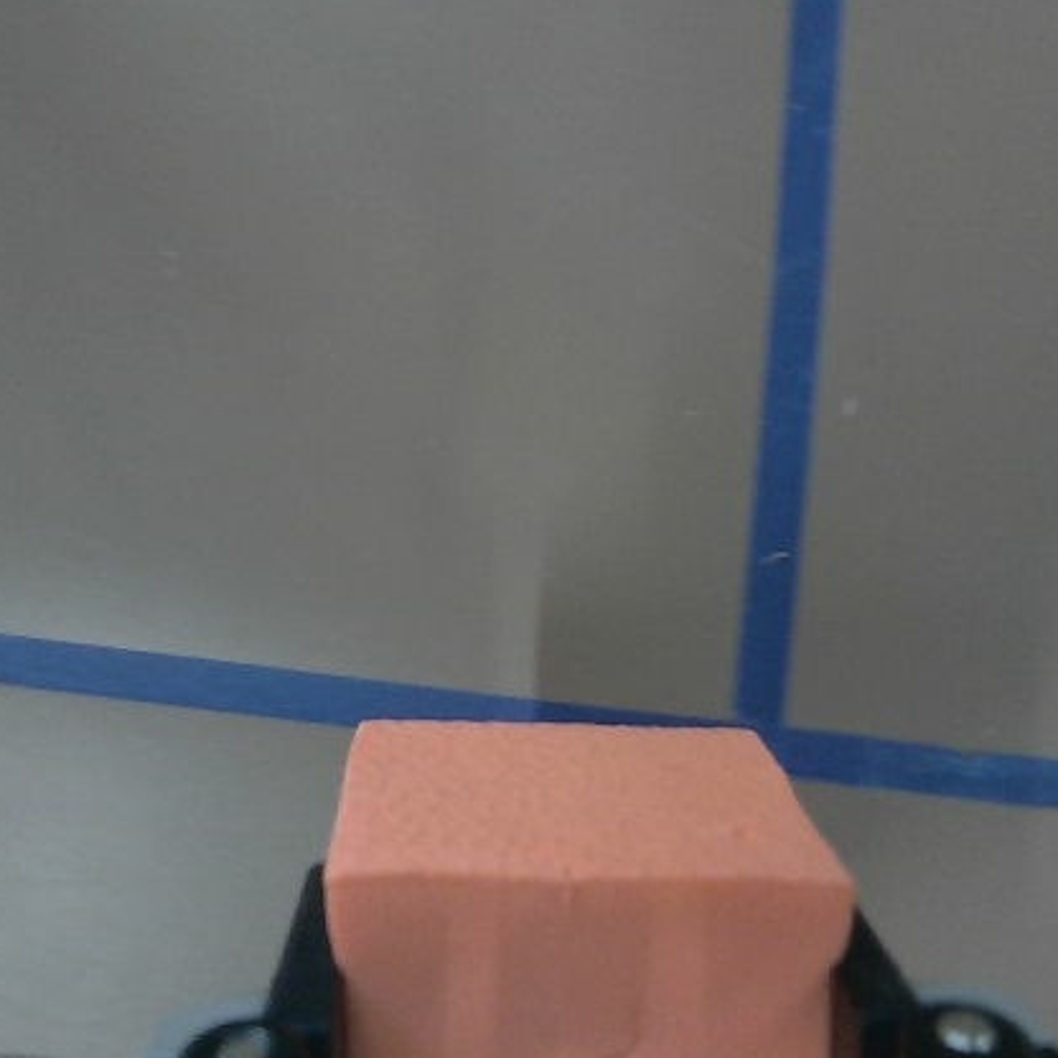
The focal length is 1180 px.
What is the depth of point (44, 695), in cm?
23.5
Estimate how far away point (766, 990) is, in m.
0.12
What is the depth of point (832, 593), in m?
0.23
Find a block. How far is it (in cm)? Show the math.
Position in the image: (583, 914)
Endpoints: (329, 914), (850, 914)
Size in pixels = 850 - 329 = 521 px
Actual size: about 5.7 cm
Depth = focal length * actual size / size in pixels = 1180 * 5.7 / 521 = 12.9 cm
